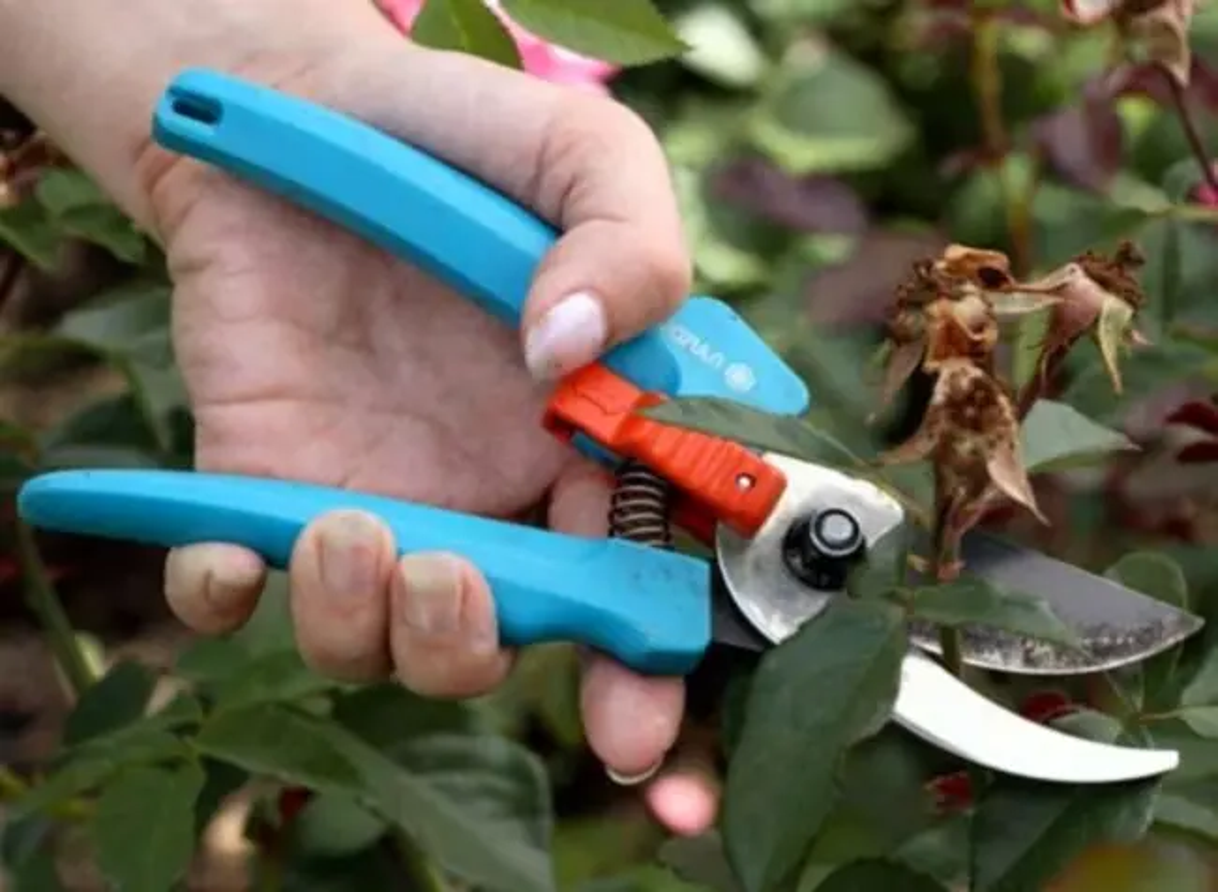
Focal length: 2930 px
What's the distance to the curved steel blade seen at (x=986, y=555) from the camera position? 487 mm
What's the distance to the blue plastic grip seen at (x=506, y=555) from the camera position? 482 mm
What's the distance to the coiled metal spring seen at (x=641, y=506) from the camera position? 499 mm
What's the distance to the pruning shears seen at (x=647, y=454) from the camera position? 496 mm
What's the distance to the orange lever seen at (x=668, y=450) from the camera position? 495 mm
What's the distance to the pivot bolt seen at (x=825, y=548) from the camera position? 490 mm
